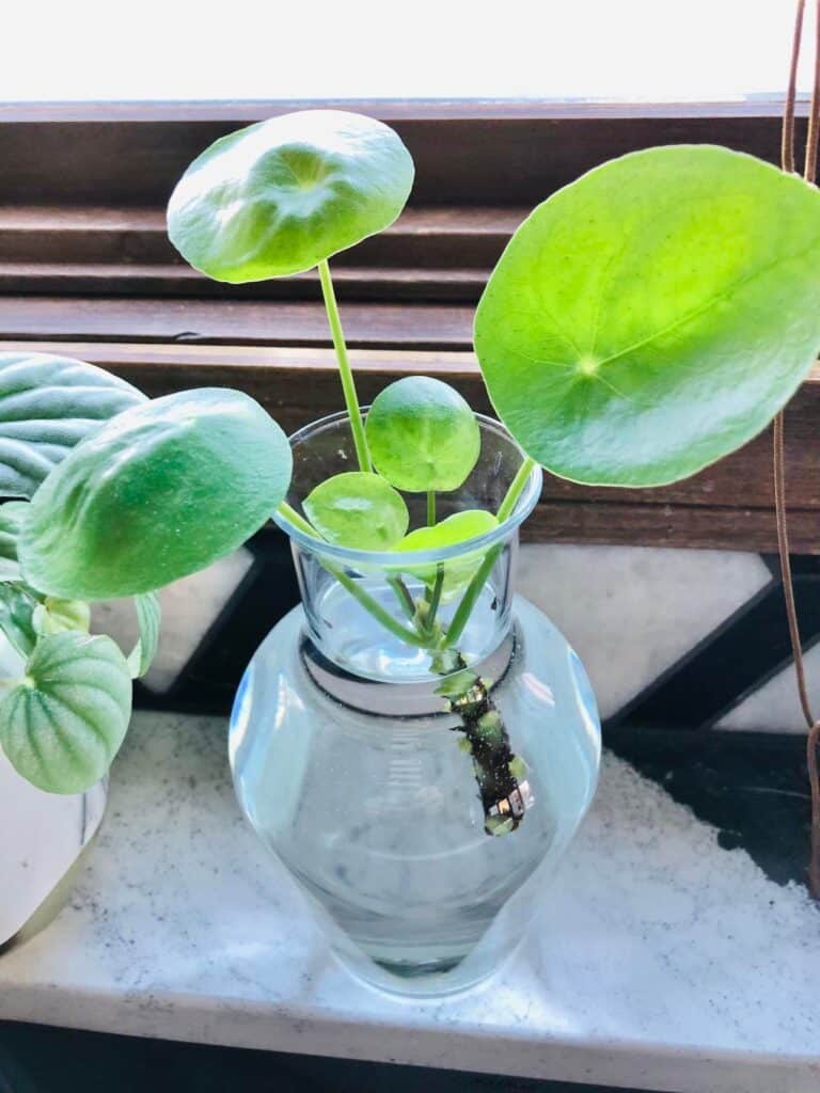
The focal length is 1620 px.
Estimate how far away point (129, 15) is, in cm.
64.0
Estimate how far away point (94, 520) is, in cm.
36.8
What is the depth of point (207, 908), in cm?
61.6
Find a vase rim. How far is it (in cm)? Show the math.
Pixel: (420, 554)
Edge pixels: (273, 519), (534, 504)
Size in the image = √((534 - 273)² + (519 - 504)²) = 261 px
Actual size ≈ 6.8 cm
Depth = focal length · actual size / size in the image = 1620 · 6.8 / 261 = 42.2 cm
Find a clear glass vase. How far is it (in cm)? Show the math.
Pixel: (418, 738)
Edge pixels: (338, 414), (426, 992)
Size in the image = √((426 - 338)² + (992 - 414)²) = 585 px
Actual size ≈ 18.2 cm
Depth = focal length · actual size / size in the image = 1620 · 18.2 / 585 = 50.4 cm
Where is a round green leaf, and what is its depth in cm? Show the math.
Pixel: (155, 495)
Edge pixels: (25, 570), (278, 427)
Size in the image = √((278 - 25)² + (570 - 427)²) = 291 px
Actual size ≈ 6.6 cm
Depth = focal length · actual size / size in the image = 1620 · 6.6 / 291 = 36.7 cm
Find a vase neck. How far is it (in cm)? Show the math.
Pixel: (400, 686)
Edge pixels: (317, 684), (505, 674)
Size in the image = √((505 - 317)² + (684 - 674)²) = 188 px
Actual size ≈ 5.7 cm
Depth = focal length · actual size / size in the image = 1620 · 5.7 / 188 = 49.1 cm
